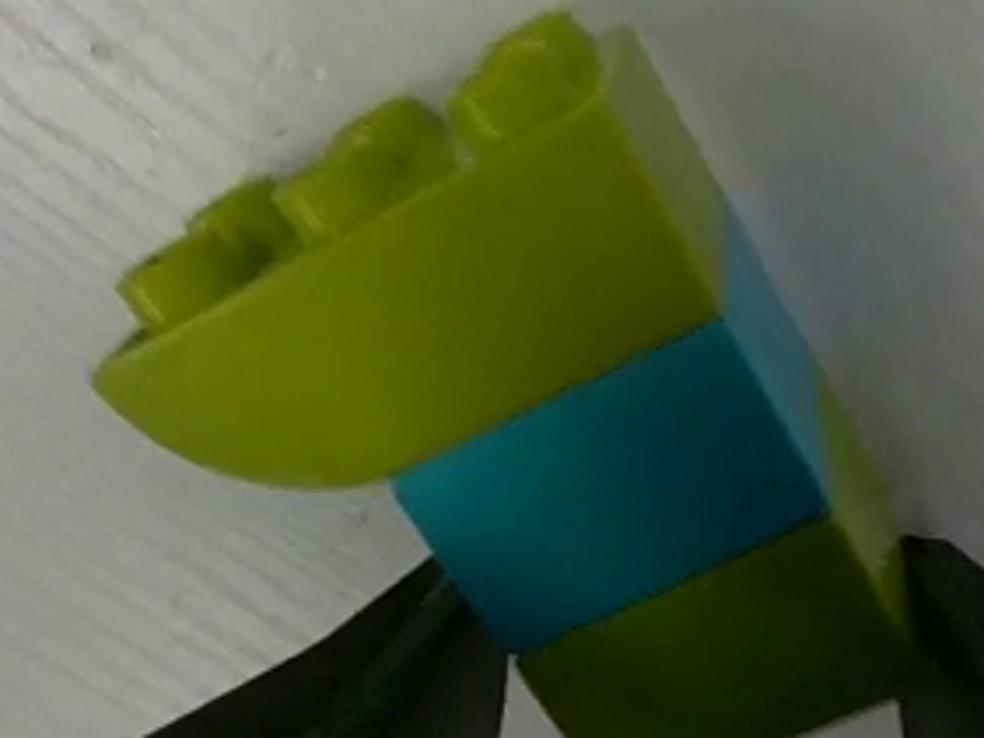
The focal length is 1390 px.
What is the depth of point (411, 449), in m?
0.109
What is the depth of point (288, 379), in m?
0.105
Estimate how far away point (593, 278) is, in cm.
10.2
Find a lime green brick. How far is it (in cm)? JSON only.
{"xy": [351, 316], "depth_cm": 10.3}
